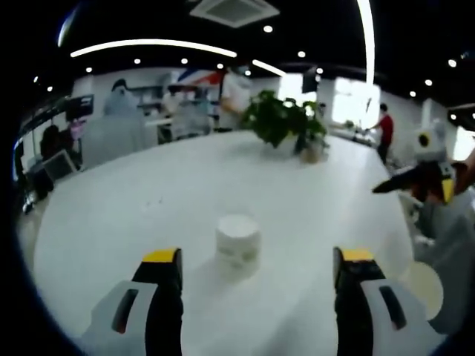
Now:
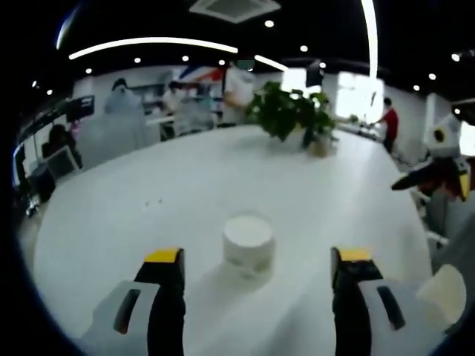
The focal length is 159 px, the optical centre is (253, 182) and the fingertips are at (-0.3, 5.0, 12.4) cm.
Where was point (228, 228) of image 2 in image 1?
[222, 227]
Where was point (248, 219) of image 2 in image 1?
[240, 220]
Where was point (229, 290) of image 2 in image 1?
[224, 285]
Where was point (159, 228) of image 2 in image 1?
[159, 227]
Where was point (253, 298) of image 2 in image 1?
[245, 293]
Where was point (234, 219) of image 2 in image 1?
[227, 219]
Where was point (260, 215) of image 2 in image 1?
[253, 217]
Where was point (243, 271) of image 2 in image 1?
[237, 269]
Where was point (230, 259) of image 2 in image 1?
[224, 257]
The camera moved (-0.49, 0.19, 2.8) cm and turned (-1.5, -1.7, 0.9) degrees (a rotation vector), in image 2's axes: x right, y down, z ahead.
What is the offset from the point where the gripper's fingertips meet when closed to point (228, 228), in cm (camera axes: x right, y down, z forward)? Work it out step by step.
Match in image 1: (222, 227)
Lens distortion: small
Corrected for the turn = (222, 227) rotated by (1.5, 1.7, -0.9) degrees = (228, 223)
Shift in y = 223 − 228 = -5 px, too small to triangulate
Depth ≈ 15.3 cm
Right of the camera ≈ -2.5 cm
Down from the camera ≈ 4.6 cm
Offset = (right, down, depth) − fingertips = (-2.5, 4.6, 15.3) − (-0.3, 5.0, 12.4) = (-2.2, -0.4, 2.9) cm
Between the fingers? no
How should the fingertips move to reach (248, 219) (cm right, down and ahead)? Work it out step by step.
Match in image 1: (240, 220)
Lens distortion: small
Corrected for the turn = (240, 220) rotated by (1.5, 1.7, -0.9) degrees = (245, 216)
Shift in x = 245 − 248 = -3 px, too small to triangulate
Depth ≈ 16.9 cm
Right of the camera ≈ -0.6 cm
Down from the camera ≈ 4.1 cm
Offset = (right, down, depth) − fingertips = (-0.6, 4.1, 16.9) − (-0.3, 5.0, 12.4) = (-0.3, -0.9, 4.5) cm
Between the fingers? no
